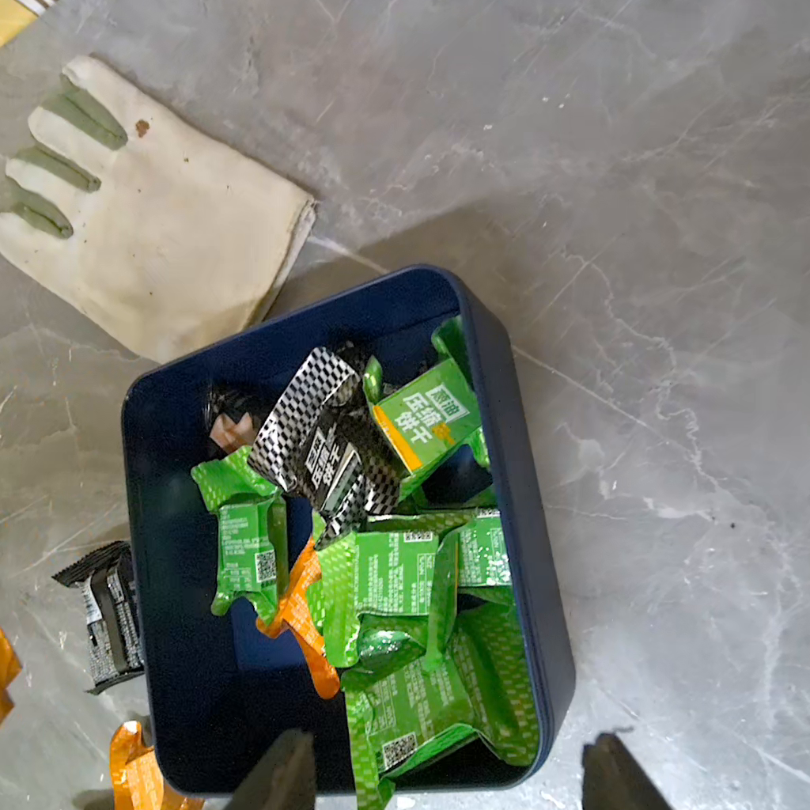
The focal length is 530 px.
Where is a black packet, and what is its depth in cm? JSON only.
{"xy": [98, 575], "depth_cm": 32.6}
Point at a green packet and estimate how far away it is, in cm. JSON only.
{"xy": [245, 502], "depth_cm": 28.8}
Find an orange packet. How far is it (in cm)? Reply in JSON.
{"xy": [150, 802], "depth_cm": 30.0}
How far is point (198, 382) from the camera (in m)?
0.284
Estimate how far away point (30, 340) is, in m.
0.390
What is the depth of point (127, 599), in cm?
32.0
